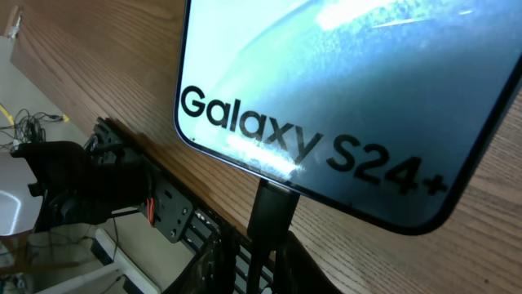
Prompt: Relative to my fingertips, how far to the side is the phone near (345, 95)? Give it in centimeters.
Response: Right by 1.9 centimeters

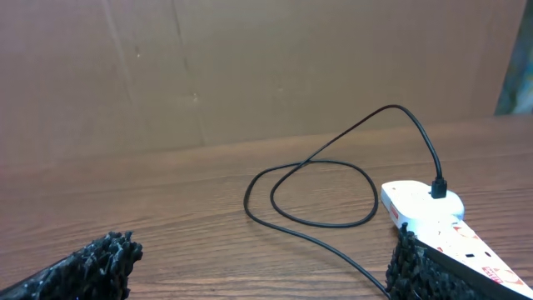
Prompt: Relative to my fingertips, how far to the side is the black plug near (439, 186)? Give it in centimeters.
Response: Right by 18.3 centimeters

